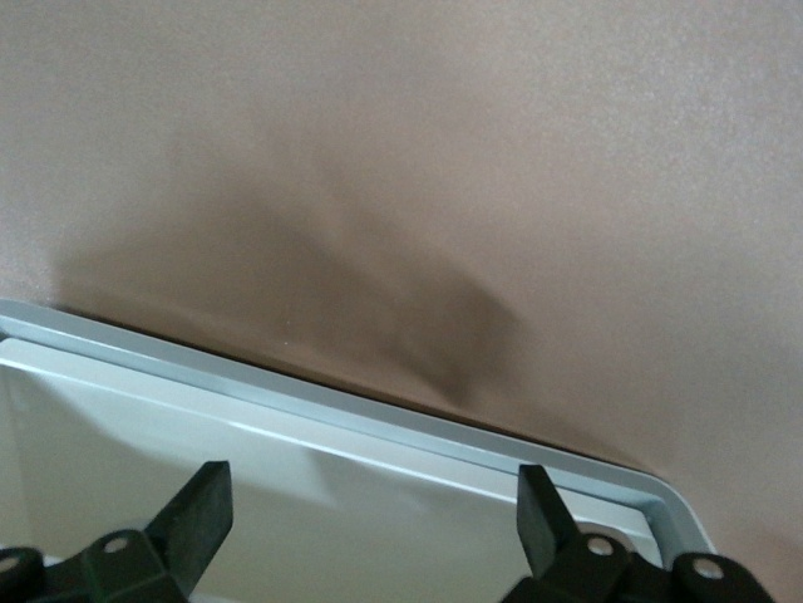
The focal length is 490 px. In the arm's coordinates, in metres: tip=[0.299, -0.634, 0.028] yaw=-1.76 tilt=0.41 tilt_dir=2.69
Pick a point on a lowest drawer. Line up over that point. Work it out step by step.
Lowest drawer: pixel (378, 434)
Going straight down, the gripper lands at: (380, 465)
Offset right in the image ≈ -0.003 m
Offset up in the image ≈ 0.005 m
Image right, in the arm's axes = (cos(yaw), sin(yaw)) = (cos(-1.76), sin(-1.76)) = (-0.188, -0.982)
Image up, in the arm's axes = (-sin(yaw), cos(yaw)) = (0.982, -0.188)
Move = offset right × image right + offset up × image up = -0.003 × (-0.188, -0.982) + 0.005 × (0.982, -0.188) = (0.005, 0.002) m
New position = tip + move = (0.299, -0.634) + (0.005, 0.002) = (0.304, -0.632) m
Distance to move = √(0.005² + 0.002²) = 0.005 m
Already lined up (within 0.02 m)? 0.005 < 0.02, so yes
